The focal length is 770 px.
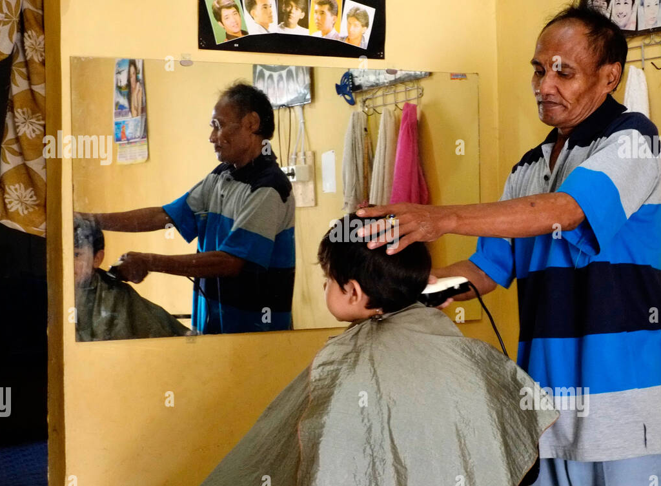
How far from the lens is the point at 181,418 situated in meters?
2.41

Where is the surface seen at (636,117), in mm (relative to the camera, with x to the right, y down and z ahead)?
(595, -243, 1478)

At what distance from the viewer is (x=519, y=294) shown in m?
1.68

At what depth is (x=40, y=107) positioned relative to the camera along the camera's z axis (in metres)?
2.49

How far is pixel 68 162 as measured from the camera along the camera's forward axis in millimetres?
2332

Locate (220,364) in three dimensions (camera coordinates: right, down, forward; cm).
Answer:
(-35, 38, 245)

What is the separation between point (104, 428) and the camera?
234 cm

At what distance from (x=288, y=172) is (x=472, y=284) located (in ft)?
3.17

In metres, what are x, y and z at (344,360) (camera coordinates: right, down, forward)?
(0.03, 0.22, 1.43)

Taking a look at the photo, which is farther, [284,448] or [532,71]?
[532,71]

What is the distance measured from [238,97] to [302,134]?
0.77 feet

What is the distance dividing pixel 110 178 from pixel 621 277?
154 cm

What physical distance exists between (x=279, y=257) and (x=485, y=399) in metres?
1.20

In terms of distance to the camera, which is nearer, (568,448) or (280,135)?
(568,448)

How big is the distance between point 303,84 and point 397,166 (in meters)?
0.43

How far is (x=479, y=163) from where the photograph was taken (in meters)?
2.78

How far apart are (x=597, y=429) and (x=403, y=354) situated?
392 millimetres

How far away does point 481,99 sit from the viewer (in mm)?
2786

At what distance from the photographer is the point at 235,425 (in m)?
2.46

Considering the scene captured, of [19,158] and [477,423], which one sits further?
[19,158]

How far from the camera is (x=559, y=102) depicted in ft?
5.24
